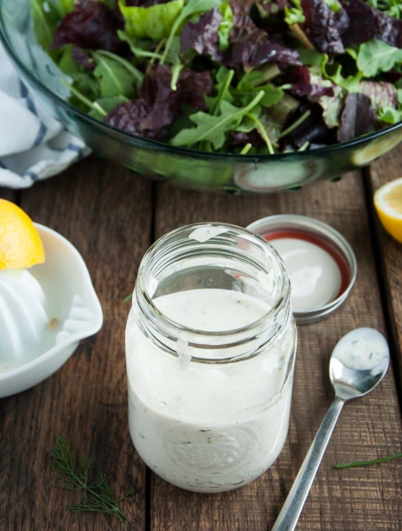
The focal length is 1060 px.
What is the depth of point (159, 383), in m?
0.495
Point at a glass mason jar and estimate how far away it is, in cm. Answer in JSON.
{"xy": [210, 357], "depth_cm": 47.1}
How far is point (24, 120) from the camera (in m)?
0.665
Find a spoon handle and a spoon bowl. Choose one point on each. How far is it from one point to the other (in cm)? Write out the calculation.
Spoon handle: pixel (308, 470), depth ≈ 54.1 cm
Spoon bowl: pixel (358, 362), depth ≈ 58.8 cm
Gap across the image ≈ 6.1 cm
Depth gap = 58.8 - 54.1 = 4.7 cm
Total distance = √(gap across the image² + depth gap²) = √(6.1² + 4.7²) = 7.7 cm
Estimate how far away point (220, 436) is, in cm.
49.5
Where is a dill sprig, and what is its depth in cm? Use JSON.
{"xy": [83, 484], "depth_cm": 54.1}
